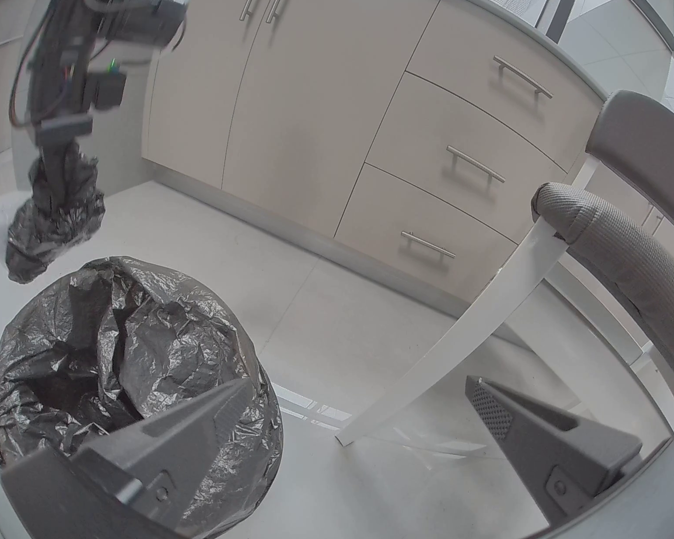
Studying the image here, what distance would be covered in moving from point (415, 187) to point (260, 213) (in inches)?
18.96

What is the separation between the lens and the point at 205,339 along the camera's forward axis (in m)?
0.16

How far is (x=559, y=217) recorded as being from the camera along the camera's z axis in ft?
0.28

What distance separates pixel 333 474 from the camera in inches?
11.18

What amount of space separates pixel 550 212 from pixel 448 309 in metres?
0.69

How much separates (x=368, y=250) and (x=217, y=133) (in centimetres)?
53.8

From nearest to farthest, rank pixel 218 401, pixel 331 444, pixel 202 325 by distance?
pixel 218 401, pixel 202 325, pixel 331 444

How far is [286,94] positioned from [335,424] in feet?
2.29

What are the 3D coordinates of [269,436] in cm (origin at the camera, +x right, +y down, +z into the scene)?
(-4.7, 10.9, 12.7)

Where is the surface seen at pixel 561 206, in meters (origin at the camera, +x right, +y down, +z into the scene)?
(0.120, -0.035, 0.085)

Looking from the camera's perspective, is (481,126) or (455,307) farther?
(455,307)

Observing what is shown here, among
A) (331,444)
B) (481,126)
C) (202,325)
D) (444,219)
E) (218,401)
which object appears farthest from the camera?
(444,219)

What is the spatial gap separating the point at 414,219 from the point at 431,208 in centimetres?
5.0

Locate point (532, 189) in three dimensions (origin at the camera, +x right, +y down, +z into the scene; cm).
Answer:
(45.5, -19.0, 40.1)

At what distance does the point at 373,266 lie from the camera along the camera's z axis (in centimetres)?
69.9

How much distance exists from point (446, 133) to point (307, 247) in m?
0.51

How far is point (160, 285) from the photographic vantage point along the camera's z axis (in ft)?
0.53

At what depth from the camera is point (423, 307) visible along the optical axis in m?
0.71

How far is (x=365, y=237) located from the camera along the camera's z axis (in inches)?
23.35

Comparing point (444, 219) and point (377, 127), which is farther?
point (444, 219)

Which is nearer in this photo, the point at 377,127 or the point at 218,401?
the point at 218,401

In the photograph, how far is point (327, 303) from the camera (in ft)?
1.92

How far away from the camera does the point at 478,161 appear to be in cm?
41.4
